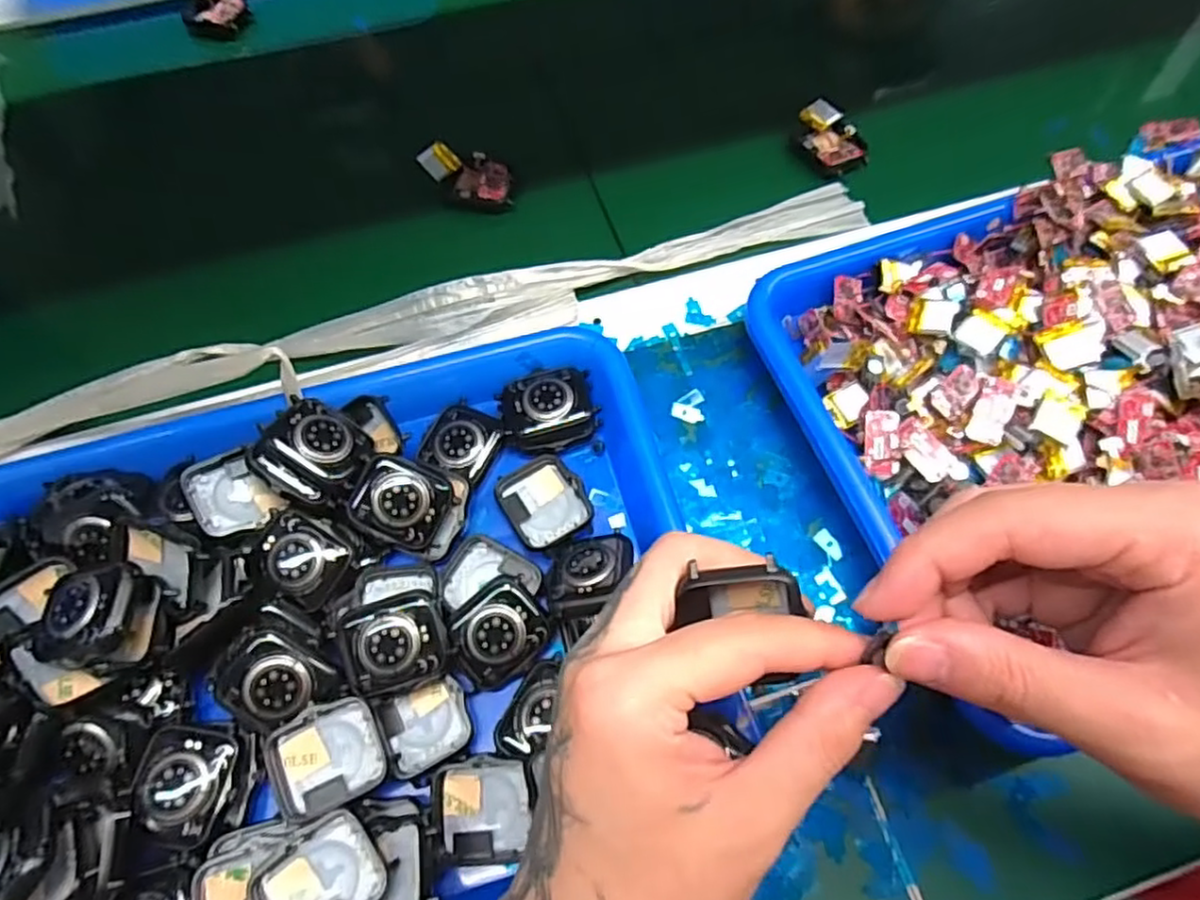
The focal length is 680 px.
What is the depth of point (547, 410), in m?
0.34
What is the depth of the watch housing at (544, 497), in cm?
32.9
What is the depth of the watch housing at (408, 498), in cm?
31.4
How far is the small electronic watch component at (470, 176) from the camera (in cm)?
42.5
